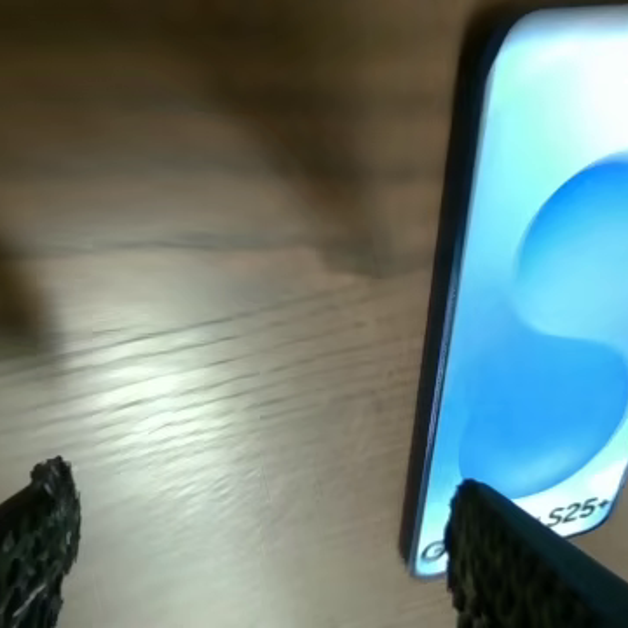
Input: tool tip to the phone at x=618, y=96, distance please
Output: 0.102 m.
